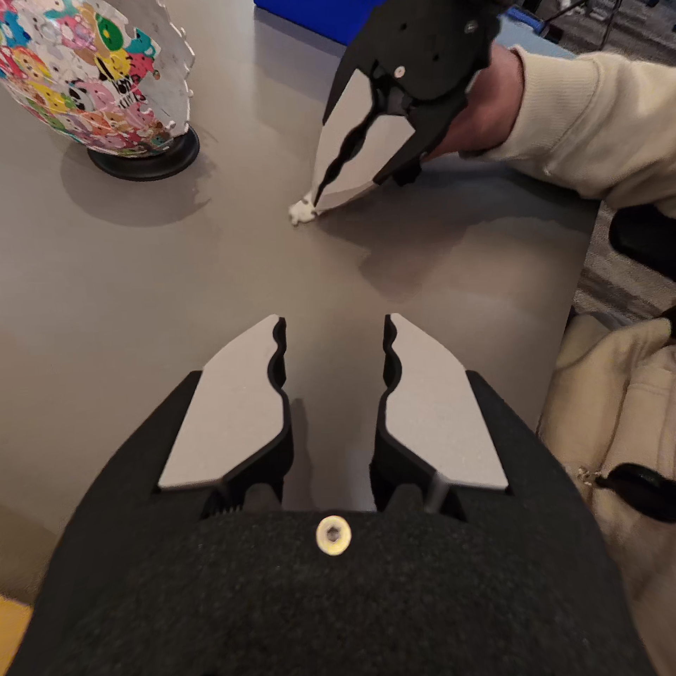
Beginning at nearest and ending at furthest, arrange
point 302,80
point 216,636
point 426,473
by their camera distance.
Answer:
point 216,636
point 426,473
point 302,80

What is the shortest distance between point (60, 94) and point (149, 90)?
0.048 metres

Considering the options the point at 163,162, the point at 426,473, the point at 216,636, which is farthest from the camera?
the point at 163,162

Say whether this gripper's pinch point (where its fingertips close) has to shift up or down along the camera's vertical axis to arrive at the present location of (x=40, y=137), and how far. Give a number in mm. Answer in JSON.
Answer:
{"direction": "up", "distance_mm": 166}

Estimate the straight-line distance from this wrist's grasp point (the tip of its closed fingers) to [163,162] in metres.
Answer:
0.231

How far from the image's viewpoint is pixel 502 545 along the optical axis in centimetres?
4.8

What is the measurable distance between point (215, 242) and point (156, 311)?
0.072 metres

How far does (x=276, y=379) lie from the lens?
0.328ft

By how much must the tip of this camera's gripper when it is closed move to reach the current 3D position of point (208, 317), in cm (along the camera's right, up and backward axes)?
(-9.4, 0.5, -6.5)

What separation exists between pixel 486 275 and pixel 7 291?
0.369m

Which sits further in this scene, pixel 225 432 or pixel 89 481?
pixel 89 481

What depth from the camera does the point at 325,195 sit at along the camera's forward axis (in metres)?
0.229

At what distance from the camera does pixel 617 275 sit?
1.248 meters

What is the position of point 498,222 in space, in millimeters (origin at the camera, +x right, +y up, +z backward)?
(161, 116, -284)

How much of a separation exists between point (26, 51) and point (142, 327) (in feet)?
0.518

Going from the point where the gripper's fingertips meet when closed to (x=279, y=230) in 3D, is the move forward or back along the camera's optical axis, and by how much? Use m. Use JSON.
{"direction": "forward", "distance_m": 0.103}

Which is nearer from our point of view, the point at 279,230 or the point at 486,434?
the point at 486,434

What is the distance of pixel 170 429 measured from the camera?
0.072 meters

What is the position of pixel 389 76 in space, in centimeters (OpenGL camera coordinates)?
(3.4, 17.3, -18.7)

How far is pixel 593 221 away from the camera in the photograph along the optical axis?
11.96 inches

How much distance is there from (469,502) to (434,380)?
0.119ft

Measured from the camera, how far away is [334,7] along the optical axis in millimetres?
337

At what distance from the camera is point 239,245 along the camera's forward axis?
23.5 cm

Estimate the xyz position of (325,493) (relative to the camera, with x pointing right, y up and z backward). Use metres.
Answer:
(-0.008, -0.097, -0.177)

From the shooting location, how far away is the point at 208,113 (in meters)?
0.287

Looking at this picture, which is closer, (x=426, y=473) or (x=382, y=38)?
(x=426, y=473)

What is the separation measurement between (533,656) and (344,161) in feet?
0.864
